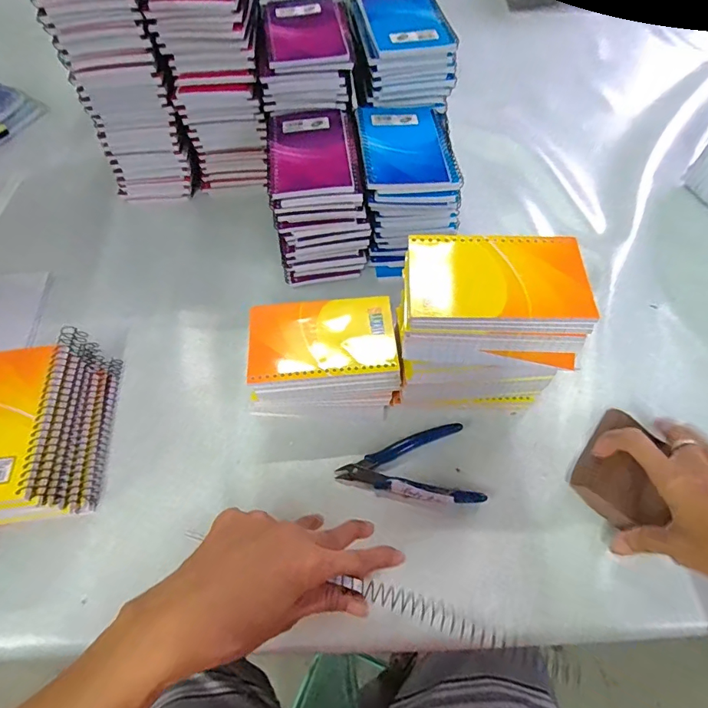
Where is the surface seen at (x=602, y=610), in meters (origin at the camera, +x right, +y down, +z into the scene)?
(0.189, 0.195, 0.348)

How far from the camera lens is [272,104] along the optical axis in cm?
50.4

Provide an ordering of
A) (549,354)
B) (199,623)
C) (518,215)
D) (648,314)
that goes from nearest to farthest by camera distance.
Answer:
(199,623)
(549,354)
(648,314)
(518,215)

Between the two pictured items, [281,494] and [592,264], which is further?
[592,264]

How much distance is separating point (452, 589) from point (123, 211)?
592 millimetres

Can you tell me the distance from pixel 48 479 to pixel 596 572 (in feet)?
1.405

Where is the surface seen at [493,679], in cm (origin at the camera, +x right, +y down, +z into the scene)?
(14.3, 33.3, 47.1)

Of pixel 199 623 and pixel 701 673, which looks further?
pixel 701 673

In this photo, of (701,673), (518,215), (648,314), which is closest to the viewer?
(648,314)

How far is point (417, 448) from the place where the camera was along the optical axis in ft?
1.352

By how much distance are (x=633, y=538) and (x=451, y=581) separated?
0.140 m

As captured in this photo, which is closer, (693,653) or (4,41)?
(693,653)

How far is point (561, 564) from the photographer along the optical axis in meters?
0.364

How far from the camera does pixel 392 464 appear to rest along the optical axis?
0.407m

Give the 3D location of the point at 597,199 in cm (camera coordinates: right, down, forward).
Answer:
(31.9, -20.3, 59.4)

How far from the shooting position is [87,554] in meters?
0.380

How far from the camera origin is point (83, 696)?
0.758 ft

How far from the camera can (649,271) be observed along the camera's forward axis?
0.515m

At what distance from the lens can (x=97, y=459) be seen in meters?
0.412

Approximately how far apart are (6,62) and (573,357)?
4.806 feet

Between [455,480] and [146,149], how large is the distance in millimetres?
522

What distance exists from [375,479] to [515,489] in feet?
0.397

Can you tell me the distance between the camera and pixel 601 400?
0.440 metres
